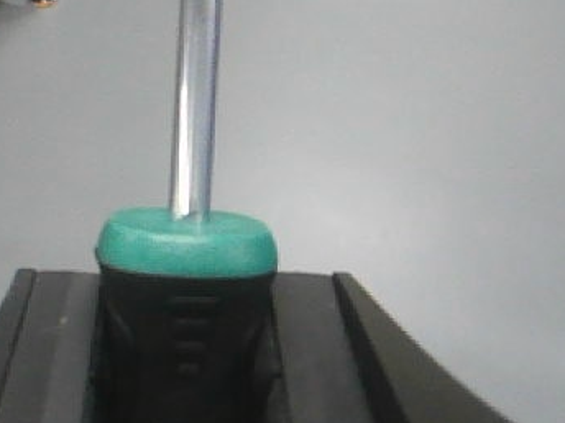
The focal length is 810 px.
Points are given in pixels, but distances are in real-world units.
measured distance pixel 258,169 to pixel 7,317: 1.52 metres
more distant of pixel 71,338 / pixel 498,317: pixel 498,317
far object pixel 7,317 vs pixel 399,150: pixel 399,150
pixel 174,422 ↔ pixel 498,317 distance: 1.39 metres
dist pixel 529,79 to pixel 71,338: 1.87 metres
